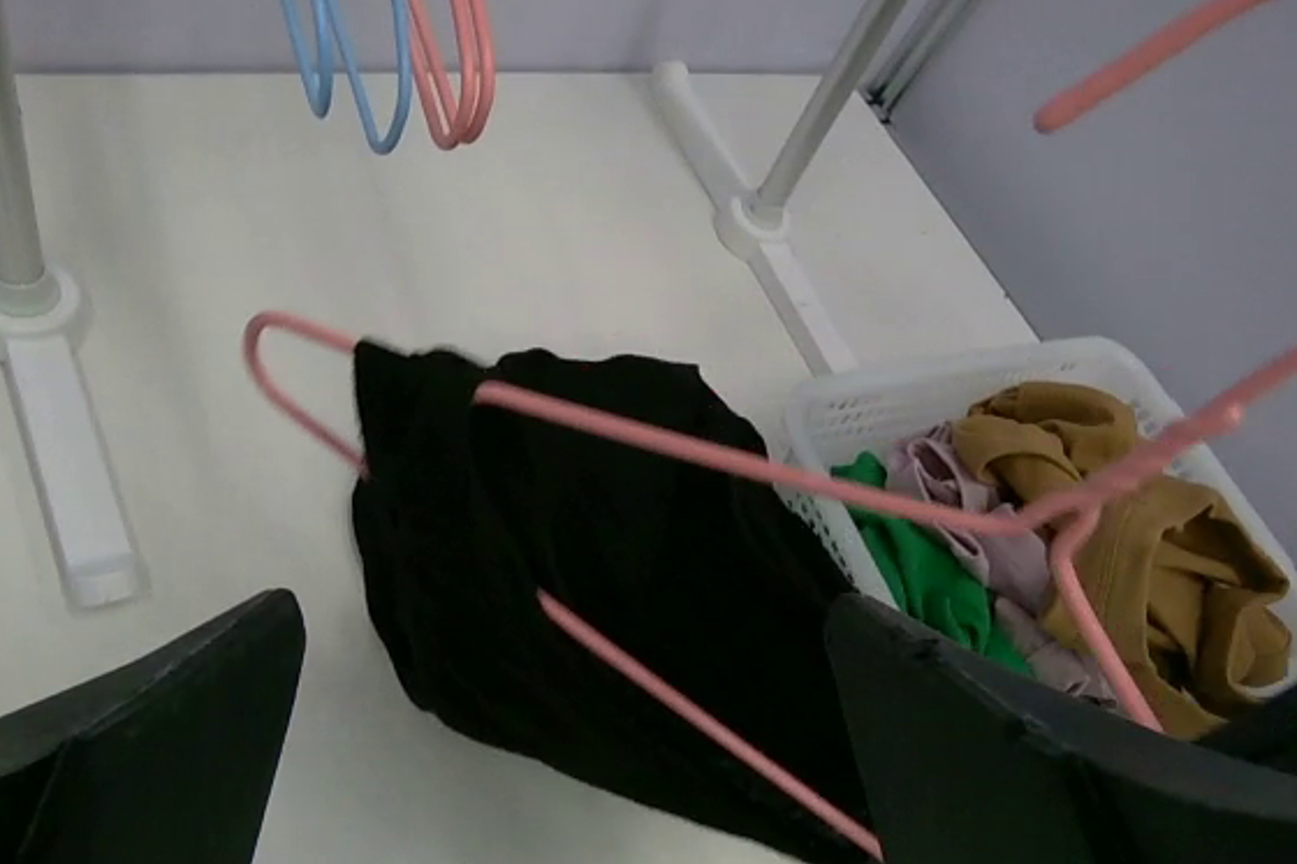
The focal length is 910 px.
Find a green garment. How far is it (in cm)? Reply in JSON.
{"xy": [932, 587], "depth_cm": 50.7}
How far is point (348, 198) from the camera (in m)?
0.633
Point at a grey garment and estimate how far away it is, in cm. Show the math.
Position in the image: (1066, 668)
Endpoints: (999, 622), (1115, 702)
Size in the image = sqrt((1115 - 999)^2 + (702 - 622)^2) = 141 px
True size ≈ 7.6 cm
Distance = focal length * true size / size in the image = 910 * 7.6 / 141 = 49.0 cm
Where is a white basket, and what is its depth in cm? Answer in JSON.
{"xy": [865, 411], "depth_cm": 57.2}
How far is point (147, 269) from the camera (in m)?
0.550
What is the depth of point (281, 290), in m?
0.576
